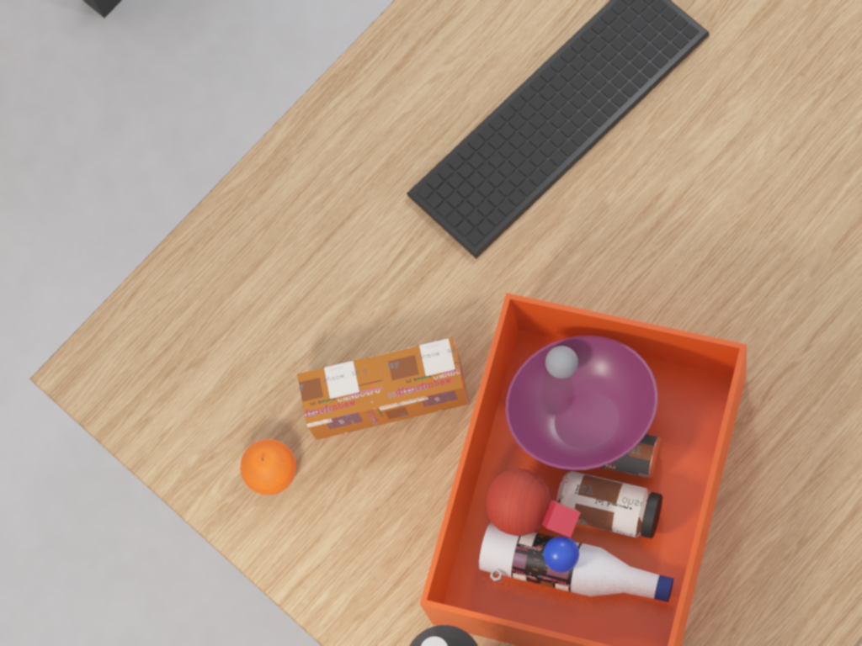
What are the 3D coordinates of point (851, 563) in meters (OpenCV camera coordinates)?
(0.508, 0.290, 2.669)

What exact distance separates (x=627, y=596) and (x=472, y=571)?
19.3 cm

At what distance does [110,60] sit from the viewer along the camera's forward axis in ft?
13.35

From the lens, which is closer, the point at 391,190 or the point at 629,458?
the point at 629,458

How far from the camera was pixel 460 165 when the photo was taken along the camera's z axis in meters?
2.89

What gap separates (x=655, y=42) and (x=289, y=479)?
0.75 metres

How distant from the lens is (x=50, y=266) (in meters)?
3.95

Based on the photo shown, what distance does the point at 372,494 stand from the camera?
2777 millimetres

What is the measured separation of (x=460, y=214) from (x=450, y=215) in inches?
0.49

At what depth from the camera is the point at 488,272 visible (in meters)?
2.85

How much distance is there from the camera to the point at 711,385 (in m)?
2.76

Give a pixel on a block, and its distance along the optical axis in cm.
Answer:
(561, 518), 261.8 cm

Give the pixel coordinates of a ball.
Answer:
(561, 554)

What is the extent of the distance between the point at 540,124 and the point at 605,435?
0.45 meters

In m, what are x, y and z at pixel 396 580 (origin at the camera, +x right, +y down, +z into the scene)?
(-0.042, 0.319, 2.736)

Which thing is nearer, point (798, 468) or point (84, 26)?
point (798, 468)

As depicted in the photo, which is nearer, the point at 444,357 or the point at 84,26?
the point at 444,357

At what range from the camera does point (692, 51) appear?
2917mm

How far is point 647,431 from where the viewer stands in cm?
275.3
